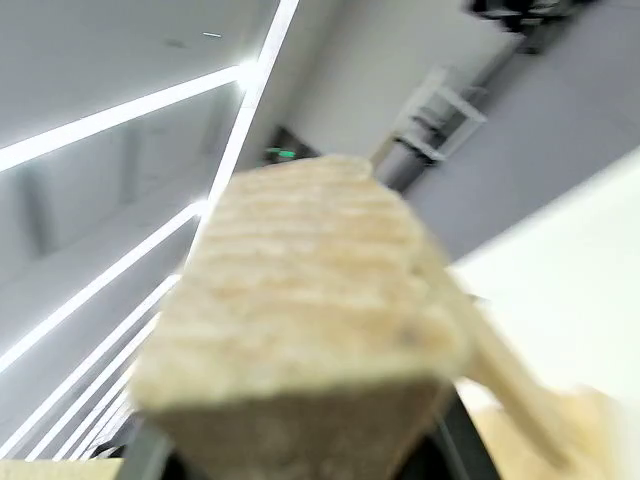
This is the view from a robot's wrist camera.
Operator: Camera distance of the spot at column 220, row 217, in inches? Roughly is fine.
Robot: roughly 3 inches
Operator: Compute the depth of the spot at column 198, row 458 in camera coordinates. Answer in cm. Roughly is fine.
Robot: roughly 5 centimetres
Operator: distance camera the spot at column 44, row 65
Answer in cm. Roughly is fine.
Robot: roughly 165 centimetres
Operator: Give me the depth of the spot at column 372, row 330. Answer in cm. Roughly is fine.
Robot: roughly 5 centimetres
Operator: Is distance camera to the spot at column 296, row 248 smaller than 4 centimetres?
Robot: no
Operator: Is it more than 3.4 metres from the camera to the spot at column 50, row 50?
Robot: no
